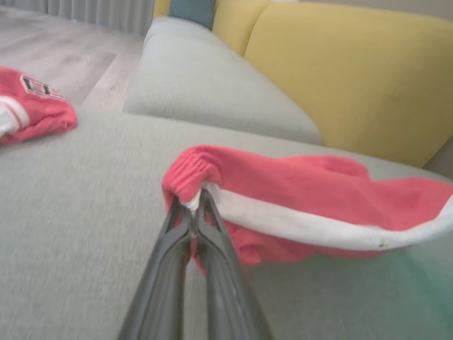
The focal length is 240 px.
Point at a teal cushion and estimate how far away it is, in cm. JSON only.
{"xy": [193, 3], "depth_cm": 229.4}
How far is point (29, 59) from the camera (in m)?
1.531
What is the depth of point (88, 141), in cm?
29.3
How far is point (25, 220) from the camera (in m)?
0.188
